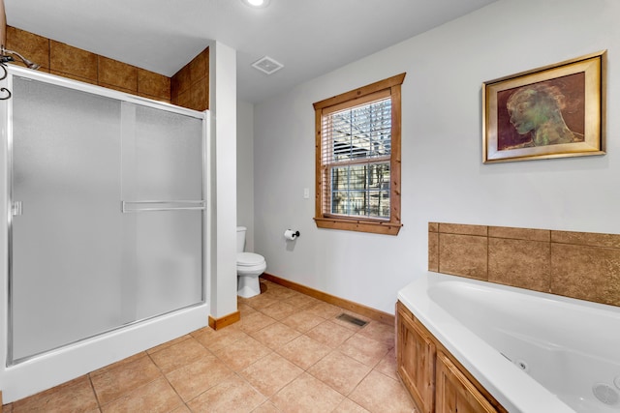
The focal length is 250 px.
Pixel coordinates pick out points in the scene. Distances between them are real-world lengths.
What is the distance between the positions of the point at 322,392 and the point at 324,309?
112 cm

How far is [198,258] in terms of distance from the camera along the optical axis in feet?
7.40

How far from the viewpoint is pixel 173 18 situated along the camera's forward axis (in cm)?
190

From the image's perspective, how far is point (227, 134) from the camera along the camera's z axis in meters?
2.25

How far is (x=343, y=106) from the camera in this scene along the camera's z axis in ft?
8.50

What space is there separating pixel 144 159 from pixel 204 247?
0.86 m

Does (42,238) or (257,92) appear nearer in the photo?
(42,238)

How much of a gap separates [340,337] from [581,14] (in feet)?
8.58

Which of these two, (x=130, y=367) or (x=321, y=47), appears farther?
(x=321, y=47)

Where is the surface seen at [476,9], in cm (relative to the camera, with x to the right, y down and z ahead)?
(117, -139, 178)

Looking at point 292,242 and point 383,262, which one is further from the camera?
point 292,242

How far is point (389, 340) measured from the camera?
80.0 inches

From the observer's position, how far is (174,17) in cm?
189

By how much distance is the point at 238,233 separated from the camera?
10.2ft

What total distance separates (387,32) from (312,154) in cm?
130

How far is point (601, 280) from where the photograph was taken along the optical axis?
1.42 meters

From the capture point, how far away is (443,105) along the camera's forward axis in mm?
1951

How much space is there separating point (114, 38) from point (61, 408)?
2.65 meters

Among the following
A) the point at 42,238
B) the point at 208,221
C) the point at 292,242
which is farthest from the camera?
the point at 292,242

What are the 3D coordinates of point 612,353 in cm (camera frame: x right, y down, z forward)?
(146, 71, 122)

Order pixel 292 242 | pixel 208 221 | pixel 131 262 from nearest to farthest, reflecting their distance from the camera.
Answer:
pixel 131 262 < pixel 208 221 < pixel 292 242

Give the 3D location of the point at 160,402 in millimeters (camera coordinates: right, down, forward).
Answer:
(-833, 1094, 1410)

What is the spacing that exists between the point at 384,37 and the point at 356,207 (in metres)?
1.50
